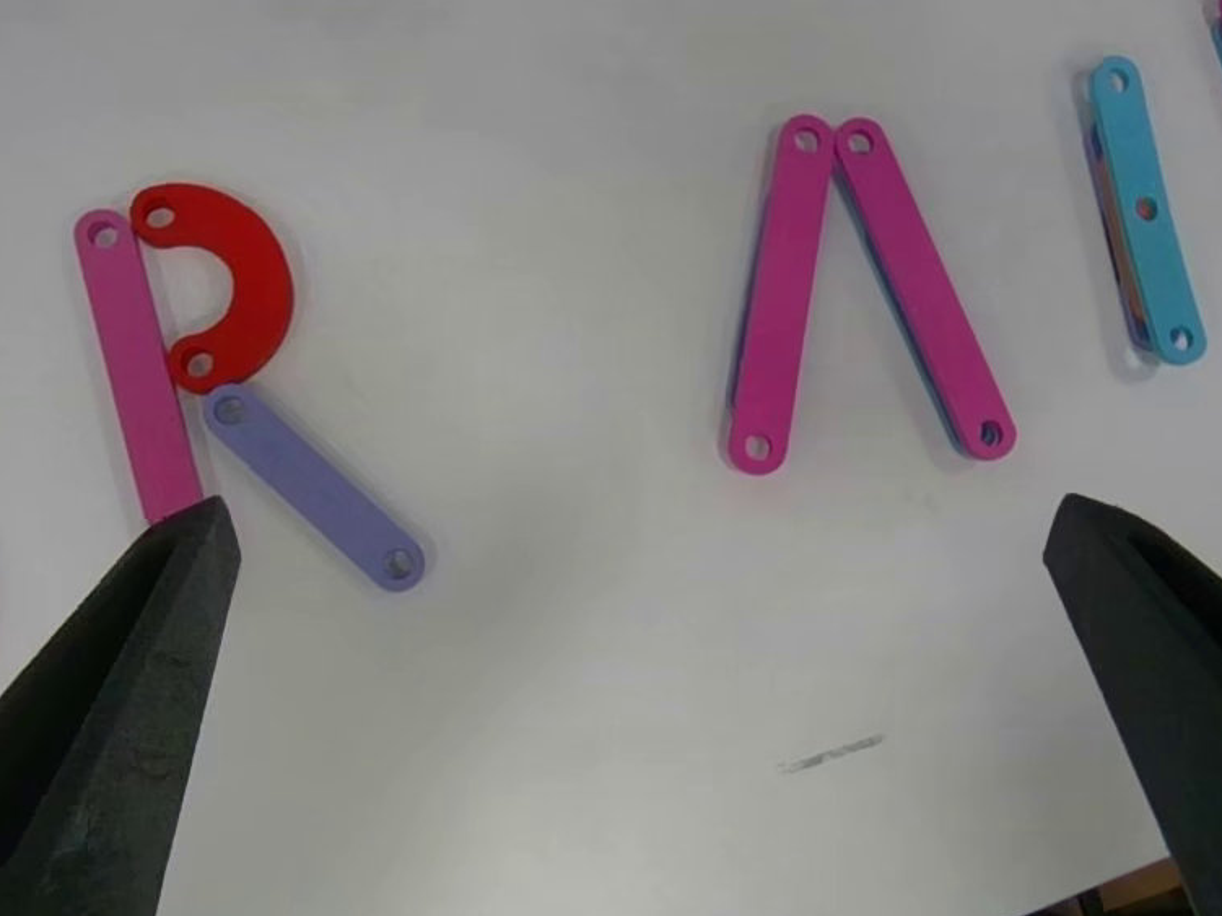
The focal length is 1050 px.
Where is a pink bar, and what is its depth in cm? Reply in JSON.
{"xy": [918, 280], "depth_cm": 37.0}
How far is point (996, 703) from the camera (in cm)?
36.5
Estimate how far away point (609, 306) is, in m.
0.362
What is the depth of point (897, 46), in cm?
39.2
